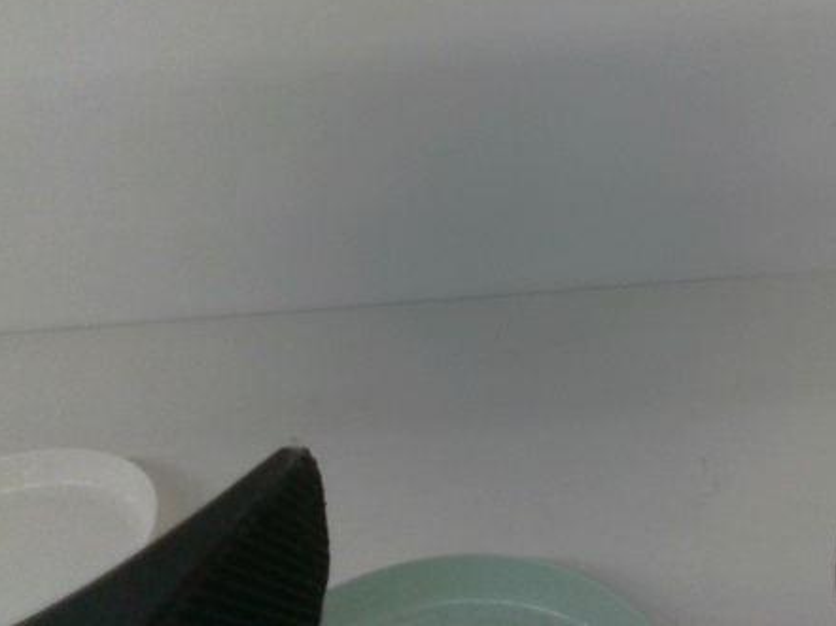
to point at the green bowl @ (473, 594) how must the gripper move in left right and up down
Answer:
Left: 32 mm, down: 170 mm
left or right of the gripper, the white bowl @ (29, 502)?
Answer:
Left
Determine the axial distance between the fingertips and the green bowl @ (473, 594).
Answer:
190 mm
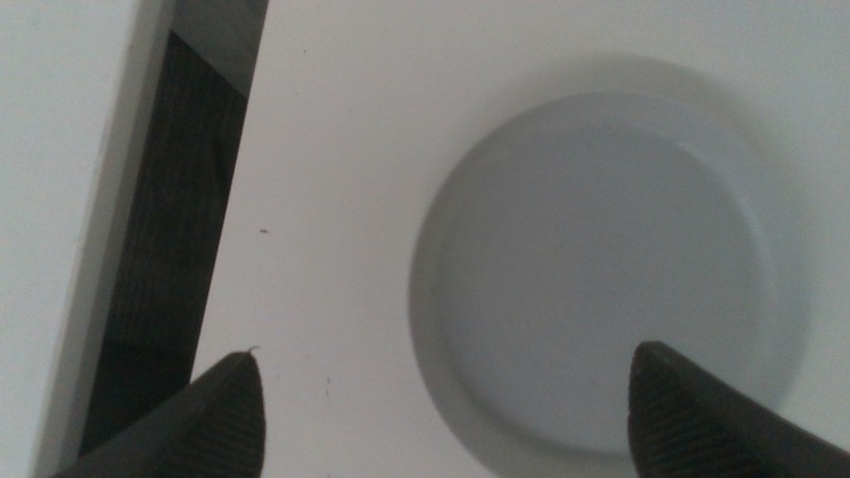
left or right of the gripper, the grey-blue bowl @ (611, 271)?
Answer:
Right
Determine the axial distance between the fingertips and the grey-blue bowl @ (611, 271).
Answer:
163 mm
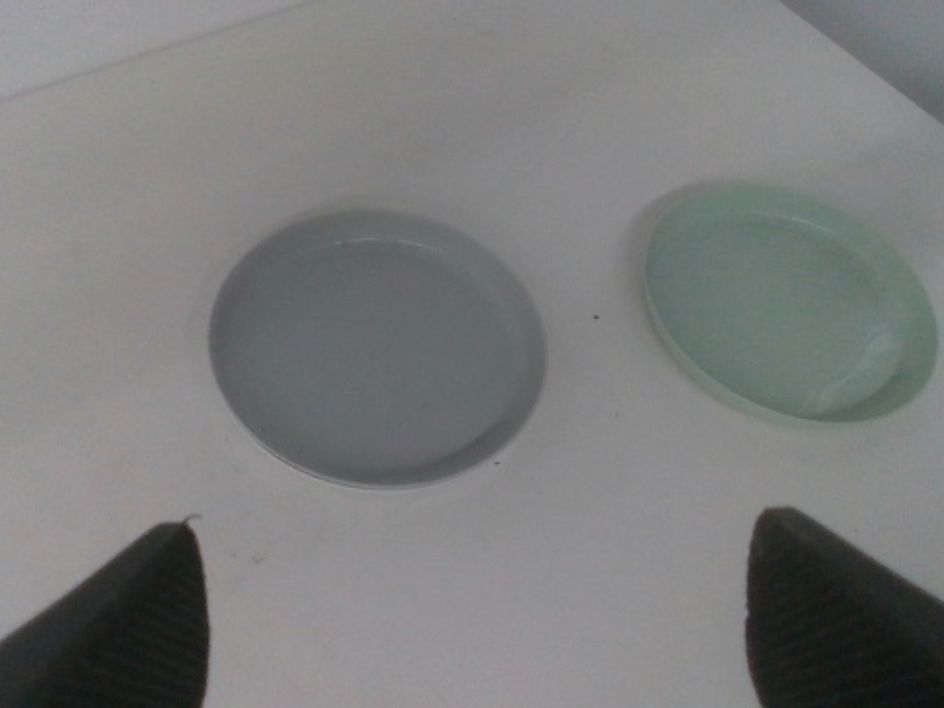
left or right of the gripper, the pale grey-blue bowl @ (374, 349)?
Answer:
Left
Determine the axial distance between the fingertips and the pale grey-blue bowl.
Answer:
372 mm
